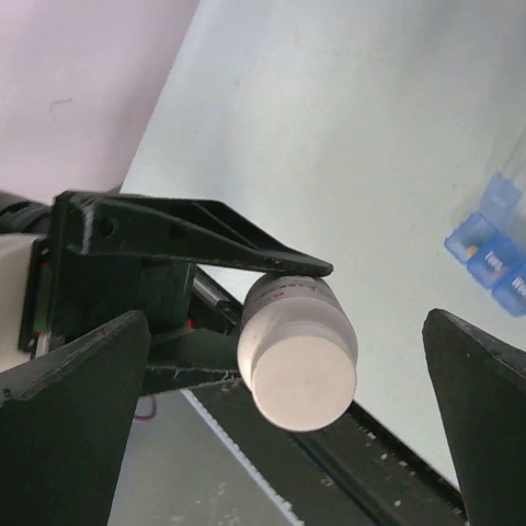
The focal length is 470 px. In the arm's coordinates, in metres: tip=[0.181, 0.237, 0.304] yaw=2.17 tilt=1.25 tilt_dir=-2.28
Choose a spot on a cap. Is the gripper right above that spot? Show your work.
Cap: pixel (305, 380)
Where the gripper would land: (333, 328)
Gap right in the image ≈ -0.012 m
Gap up in the image ≈ -0.019 m
Image right, in the arm's axes = (cos(yaw), sin(yaw)) = (cos(2.17), sin(2.17)) = (-0.564, 0.826)
Image up, in the arm's axes = (-sin(yaw), cos(yaw)) = (-0.826, -0.564)
Move = gap right · image right + gap up · image up = -0.012 · (-0.564, 0.826) + (-0.019) · (-0.826, -0.564) = (0.022, 0.001) m
Goal = tip + move = (0.181, 0.237) + (0.022, 0.001) = (0.203, 0.238) m
Length of the move = √(0.022² + 0.001²) = 0.022 m
Lined up (within 0.02 m)? 0.022 ≥ 0.02, so no
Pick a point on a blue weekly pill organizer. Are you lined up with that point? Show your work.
Blue weekly pill organizer: pixel (504, 269)
Where the gripper would land: (333, 328)
Gap right in the image ≈ 0.003 m
Gap up in the image ≈ 0.070 m
Image right, in the arm's axes = (cos(yaw), sin(yaw)) = (cos(2.17), sin(2.17)) = (-0.564, 0.826)
Image up, in the arm's axes = (-sin(yaw), cos(yaw)) = (-0.826, -0.564)
Move = gap right · image right + gap up · image up = 0.003 · (-0.564, 0.826) + 0.070 · (-0.826, -0.564) = (-0.060, -0.037) m
Goal = tip + move = (0.181, 0.237) + (-0.060, -0.037) = (0.121, 0.200) m
Length of the move = √((-0.060)² + (-0.037)²) = 0.070 m
Lined up (within 0.02 m)? 0.070 ≥ 0.02, so no
